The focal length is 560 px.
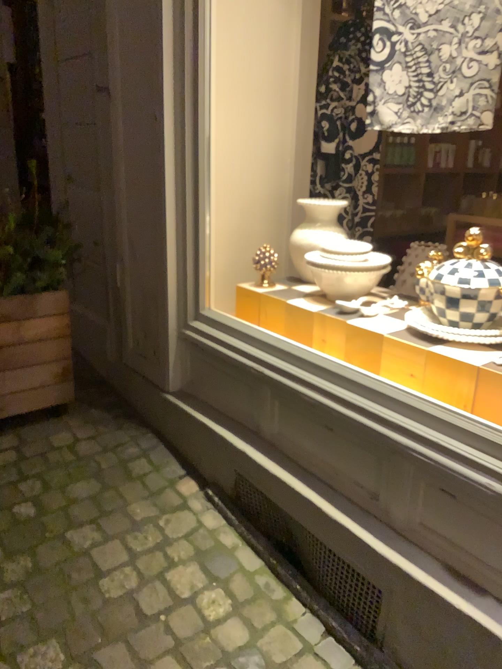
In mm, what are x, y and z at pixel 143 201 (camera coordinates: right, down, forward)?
(-401, -476, 2121)

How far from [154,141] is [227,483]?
123 centimetres

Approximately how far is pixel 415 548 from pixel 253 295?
1.00 m

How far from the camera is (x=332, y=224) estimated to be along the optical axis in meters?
2.09

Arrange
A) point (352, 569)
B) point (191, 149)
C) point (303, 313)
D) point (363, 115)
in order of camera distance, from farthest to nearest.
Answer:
1. point (363, 115)
2. point (191, 149)
3. point (303, 313)
4. point (352, 569)

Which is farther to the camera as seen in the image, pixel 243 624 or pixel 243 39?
pixel 243 39

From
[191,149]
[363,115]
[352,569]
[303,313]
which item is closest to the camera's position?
[352,569]

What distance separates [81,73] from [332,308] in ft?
5.02

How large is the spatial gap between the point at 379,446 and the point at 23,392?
4.70ft

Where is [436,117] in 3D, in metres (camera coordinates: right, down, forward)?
(0.53, -0.60, 1.60)

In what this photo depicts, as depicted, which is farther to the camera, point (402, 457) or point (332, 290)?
point (332, 290)

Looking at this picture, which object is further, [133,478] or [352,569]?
[133,478]

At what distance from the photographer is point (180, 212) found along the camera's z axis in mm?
1981

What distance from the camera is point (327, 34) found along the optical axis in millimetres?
2334

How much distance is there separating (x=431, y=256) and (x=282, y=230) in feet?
2.24

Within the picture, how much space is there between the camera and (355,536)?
1415mm

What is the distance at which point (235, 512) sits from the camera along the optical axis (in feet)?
6.12

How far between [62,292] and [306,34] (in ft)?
4.53

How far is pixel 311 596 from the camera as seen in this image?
1.58 meters

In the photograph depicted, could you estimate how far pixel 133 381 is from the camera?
242 cm

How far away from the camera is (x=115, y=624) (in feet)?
4.83

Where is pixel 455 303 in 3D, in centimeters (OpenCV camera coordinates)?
(54, -6, 148)

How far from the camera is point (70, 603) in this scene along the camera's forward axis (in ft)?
4.99
